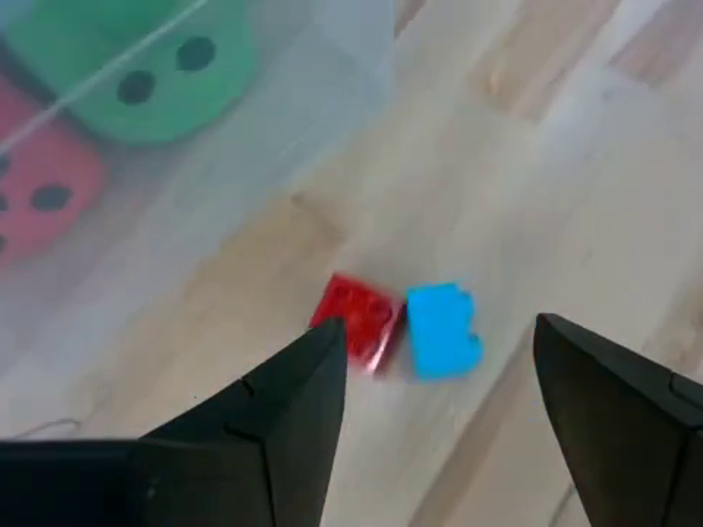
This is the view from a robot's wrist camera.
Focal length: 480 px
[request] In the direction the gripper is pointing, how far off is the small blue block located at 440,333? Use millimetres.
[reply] 57 millimetres
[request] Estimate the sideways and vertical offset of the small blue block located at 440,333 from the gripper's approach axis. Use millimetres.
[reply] right: 2 millimetres, down: 28 millimetres
